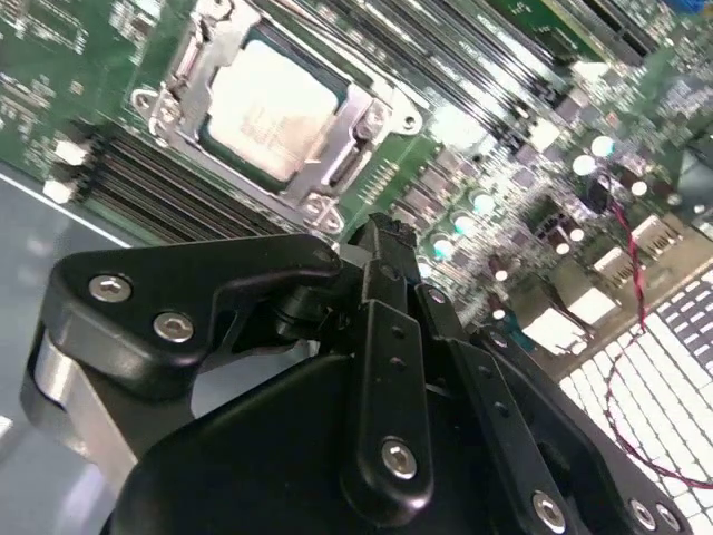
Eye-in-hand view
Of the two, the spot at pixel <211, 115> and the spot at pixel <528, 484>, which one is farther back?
The spot at pixel <211, 115>.
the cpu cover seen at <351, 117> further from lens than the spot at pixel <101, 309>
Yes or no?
Yes.
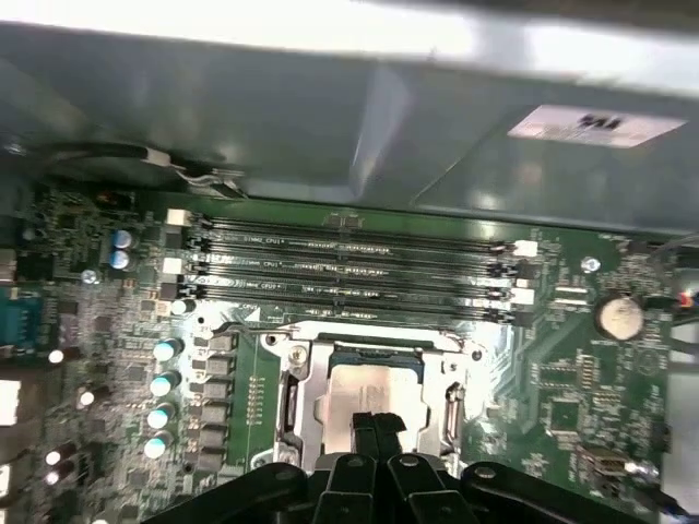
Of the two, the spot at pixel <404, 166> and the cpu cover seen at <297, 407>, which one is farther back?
The cpu cover seen at <297, 407>.
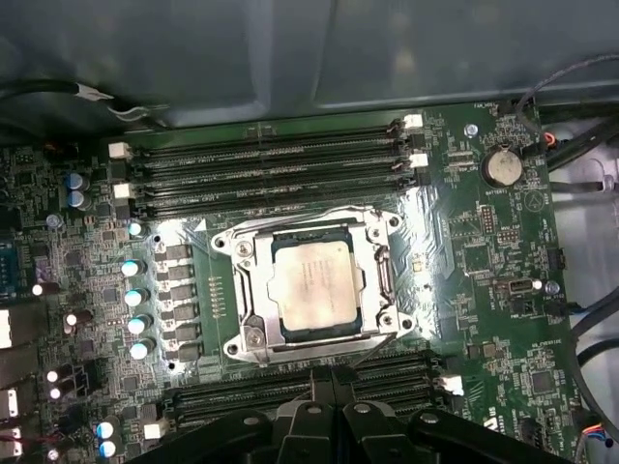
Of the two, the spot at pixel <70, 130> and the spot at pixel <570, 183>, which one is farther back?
The spot at pixel <570, 183>.
